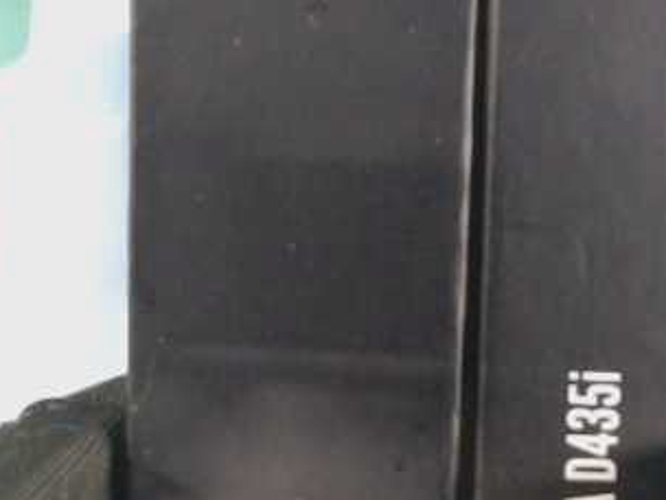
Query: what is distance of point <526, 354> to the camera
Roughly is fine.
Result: 118 mm.
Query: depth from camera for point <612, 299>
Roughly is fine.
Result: 117 mm.
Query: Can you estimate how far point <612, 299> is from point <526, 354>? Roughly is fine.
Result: 8 mm.
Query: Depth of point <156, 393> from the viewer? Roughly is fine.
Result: 120 mm.
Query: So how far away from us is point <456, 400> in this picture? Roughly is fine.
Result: 118 mm.
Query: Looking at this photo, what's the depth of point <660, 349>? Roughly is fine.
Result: 117 mm.
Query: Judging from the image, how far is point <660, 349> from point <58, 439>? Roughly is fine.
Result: 51 mm.
